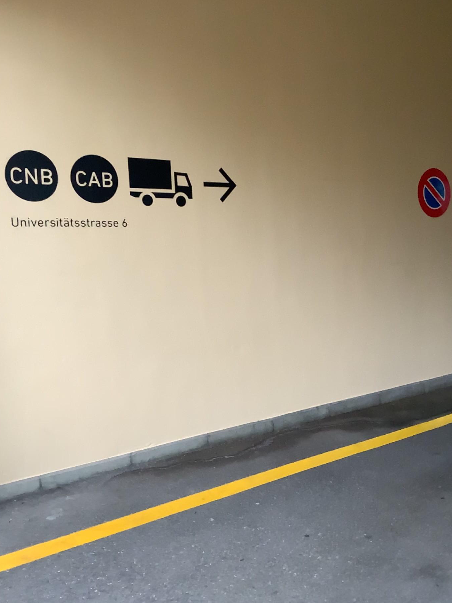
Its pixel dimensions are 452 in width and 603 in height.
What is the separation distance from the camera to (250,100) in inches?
168

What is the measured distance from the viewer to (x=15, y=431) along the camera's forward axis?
3.45m

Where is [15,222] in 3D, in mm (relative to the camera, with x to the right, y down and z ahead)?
(-1353, -508, 3385)

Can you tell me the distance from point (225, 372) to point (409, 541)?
6.50ft

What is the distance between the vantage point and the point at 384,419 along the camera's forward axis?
454 centimetres

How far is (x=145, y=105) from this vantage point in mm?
3807

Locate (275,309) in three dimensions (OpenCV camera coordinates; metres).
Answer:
(0.42, 0.07, 4.49)

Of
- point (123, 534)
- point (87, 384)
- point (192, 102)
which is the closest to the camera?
point (123, 534)

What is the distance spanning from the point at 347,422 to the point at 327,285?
1.22 m

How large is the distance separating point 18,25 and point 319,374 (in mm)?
3554

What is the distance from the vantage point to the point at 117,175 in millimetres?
3730

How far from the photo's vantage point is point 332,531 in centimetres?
278

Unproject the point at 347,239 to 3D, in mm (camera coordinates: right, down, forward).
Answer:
(1125, -570, 4862)

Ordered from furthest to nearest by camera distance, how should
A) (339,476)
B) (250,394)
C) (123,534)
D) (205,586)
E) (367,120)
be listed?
1. (367,120)
2. (250,394)
3. (339,476)
4. (123,534)
5. (205,586)

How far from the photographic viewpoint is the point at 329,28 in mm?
4654

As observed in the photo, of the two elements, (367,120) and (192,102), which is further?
(367,120)

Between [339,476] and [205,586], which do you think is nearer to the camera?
[205,586]

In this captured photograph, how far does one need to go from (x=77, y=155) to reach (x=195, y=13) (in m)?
1.48

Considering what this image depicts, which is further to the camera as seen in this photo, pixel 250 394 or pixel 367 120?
pixel 367 120

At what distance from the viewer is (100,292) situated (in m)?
3.71

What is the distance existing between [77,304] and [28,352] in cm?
45

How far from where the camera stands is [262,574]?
96.1 inches

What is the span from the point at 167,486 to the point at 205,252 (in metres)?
1.75
